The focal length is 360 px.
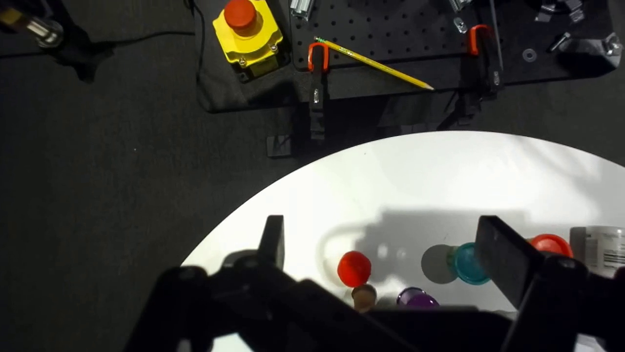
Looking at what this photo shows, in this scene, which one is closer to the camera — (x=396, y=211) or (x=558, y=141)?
(x=396, y=211)

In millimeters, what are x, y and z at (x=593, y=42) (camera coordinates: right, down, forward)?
(379, -185, 486)

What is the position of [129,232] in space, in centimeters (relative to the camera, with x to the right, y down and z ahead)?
(-70.5, 20.7, 136.9)

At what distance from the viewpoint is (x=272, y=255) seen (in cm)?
12.3

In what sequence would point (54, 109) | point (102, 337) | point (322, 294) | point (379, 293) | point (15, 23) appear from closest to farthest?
1. point (322, 294)
2. point (379, 293)
3. point (15, 23)
4. point (102, 337)
5. point (54, 109)

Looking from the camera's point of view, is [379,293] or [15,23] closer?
[379,293]

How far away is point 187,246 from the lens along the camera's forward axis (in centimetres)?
135.2

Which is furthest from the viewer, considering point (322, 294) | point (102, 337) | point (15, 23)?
point (102, 337)

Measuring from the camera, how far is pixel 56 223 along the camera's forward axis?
139.3 centimetres

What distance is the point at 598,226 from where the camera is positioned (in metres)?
0.467

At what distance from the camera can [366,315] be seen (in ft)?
0.281

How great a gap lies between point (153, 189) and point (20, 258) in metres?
0.583

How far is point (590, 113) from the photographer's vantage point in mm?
1273

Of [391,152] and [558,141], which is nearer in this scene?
[391,152]

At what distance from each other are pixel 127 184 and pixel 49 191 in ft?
1.053

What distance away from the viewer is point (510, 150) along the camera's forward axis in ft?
1.651

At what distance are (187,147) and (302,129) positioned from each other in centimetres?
45.1

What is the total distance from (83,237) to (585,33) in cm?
159.7

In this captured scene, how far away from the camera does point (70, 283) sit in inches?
53.63

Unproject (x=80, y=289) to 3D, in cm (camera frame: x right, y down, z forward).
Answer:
(-88.6, 42.0, 135.7)

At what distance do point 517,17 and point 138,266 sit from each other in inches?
54.75

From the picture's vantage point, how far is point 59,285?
1.364 metres

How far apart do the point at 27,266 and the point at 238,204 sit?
0.853 meters
